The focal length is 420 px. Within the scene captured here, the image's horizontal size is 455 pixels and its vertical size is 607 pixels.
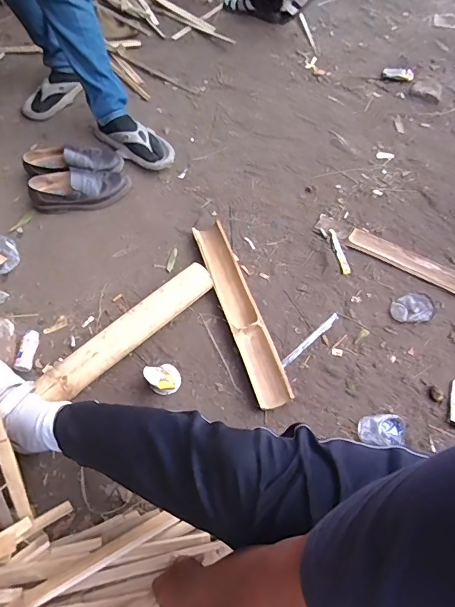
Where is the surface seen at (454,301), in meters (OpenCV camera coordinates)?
(0.561, -0.005, 1.038)

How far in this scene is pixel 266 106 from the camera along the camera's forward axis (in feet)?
4.648

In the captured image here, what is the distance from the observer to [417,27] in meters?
1.648

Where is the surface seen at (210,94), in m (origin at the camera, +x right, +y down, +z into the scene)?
(-0.057, -0.714, 1.434)

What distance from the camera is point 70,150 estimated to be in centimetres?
115.4

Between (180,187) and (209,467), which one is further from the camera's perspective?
(180,187)

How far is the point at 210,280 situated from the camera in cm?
100.8

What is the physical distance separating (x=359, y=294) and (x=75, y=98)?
1.083 metres

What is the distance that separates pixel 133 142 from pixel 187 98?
353 mm

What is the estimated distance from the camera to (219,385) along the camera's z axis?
0.936 metres

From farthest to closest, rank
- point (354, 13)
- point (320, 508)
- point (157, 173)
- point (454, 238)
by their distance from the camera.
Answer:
point (354, 13) > point (157, 173) > point (454, 238) > point (320, 508)

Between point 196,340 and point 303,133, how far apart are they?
808 millimetres

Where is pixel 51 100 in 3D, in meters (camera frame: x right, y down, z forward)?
(-0.554, -0.637, 1.321)

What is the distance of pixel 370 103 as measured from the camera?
143.7 cm

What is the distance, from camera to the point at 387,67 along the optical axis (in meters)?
1.521

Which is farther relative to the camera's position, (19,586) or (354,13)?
(354,13)

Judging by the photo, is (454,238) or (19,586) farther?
(454,238)

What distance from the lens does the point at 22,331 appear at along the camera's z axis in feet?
3.262

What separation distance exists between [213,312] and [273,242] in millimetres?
277

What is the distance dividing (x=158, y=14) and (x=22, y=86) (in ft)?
2.065

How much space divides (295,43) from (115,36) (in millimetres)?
669

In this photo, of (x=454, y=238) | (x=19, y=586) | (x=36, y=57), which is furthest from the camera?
(x=36, y=57)

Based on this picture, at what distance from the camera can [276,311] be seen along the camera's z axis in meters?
1.024
